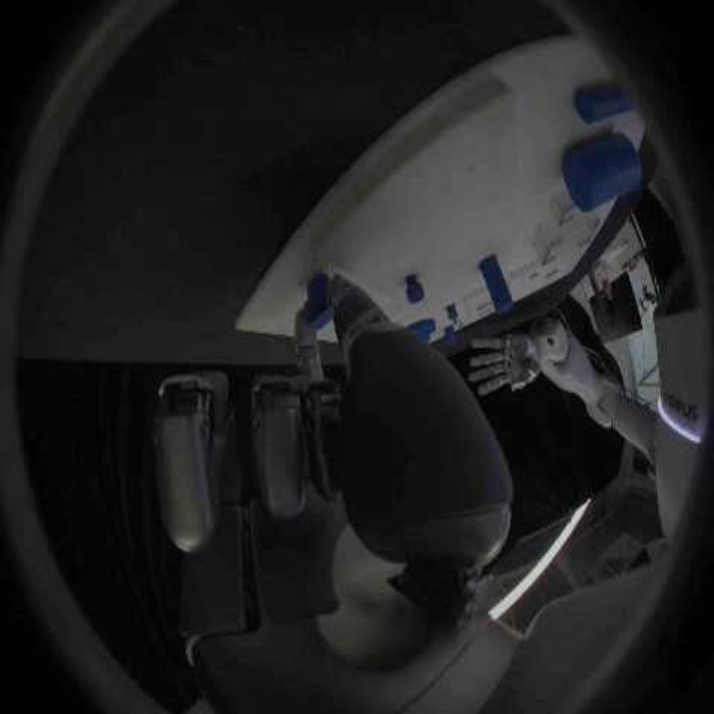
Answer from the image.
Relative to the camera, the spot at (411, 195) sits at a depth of 7.8 centimetres.
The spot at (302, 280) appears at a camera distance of 13.6 centimetres.
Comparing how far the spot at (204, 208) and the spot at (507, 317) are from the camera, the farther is the spot at (507, 317).
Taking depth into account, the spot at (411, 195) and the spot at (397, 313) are 16.0 centimetres apart.
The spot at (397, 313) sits 23.5 centimetres from the camera.
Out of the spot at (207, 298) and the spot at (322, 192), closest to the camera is the spot at (322, 192).
